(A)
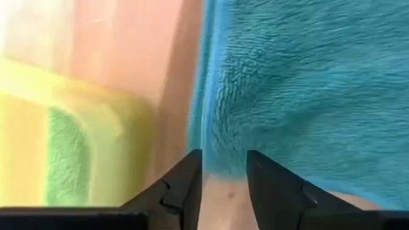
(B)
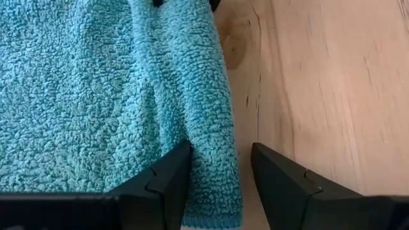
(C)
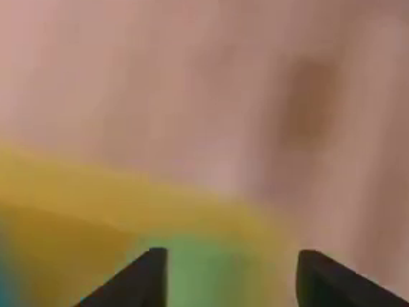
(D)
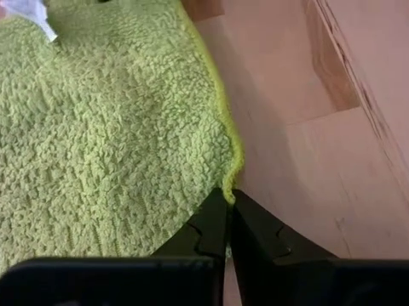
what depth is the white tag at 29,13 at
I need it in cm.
12.9 cm
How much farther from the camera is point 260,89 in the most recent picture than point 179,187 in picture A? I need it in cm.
4.2 cm
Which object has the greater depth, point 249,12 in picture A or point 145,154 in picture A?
Point 145,154 in picture A
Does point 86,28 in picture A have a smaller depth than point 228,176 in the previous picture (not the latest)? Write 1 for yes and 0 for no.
1
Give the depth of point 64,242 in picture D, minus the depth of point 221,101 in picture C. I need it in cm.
-14.3 cm
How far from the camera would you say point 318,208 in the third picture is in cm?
24.0 cm
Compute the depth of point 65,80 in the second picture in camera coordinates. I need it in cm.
12.7 cm
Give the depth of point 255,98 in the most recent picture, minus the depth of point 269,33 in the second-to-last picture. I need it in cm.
-15.9 cm
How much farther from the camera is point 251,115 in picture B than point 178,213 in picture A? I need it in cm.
5.7 cm
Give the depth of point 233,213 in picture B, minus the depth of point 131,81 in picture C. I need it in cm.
-15.3 cm
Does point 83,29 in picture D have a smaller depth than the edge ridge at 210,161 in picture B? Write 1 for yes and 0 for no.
0
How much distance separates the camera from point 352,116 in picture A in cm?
11.9 cm
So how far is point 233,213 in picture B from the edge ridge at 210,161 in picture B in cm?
2.6 cm
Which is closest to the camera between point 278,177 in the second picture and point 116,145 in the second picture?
Point 278,177 in the second picture
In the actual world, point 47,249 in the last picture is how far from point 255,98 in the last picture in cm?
10.0 cm
